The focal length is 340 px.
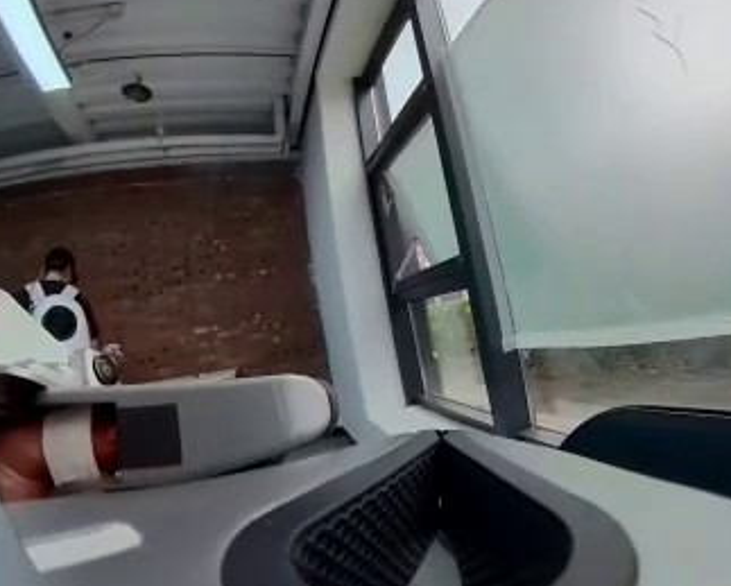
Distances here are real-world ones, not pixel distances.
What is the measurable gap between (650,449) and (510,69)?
1086 millimetres

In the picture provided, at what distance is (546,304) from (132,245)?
2908 mm

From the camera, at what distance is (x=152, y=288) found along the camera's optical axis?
101.30 inches

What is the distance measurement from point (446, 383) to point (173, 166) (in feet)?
8.825

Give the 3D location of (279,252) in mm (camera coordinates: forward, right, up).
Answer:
(2896, -722, 333)

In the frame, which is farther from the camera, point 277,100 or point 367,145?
point 277,100

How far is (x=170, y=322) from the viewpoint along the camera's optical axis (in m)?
2.589

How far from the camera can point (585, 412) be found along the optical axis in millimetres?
897

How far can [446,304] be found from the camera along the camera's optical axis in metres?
1.641

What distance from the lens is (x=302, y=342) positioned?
2877 millimetres

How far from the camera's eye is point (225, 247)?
2769mm

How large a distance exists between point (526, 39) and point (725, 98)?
62.7 centimetres

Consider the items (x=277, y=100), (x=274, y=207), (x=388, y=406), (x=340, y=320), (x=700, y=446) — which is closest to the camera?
(x=700, y=446)

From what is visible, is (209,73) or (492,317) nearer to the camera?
(492,317)

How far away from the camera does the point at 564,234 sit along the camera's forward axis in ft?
2.690

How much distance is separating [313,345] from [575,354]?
2.284m

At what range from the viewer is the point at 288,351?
2838 millimetres

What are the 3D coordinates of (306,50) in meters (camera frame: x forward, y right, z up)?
(1.857, -0.424, 1.462)

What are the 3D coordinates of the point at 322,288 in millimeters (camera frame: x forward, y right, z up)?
(2601, -322, 33)

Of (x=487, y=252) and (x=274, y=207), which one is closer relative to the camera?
(x=487, y=252)

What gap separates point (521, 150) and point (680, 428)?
905 mm

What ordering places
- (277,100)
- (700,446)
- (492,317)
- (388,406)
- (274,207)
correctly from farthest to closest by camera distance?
(274,207) > (277,100) > (388,406) > (492,317) > (700,446)

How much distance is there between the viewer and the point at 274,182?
293.2 centimetres
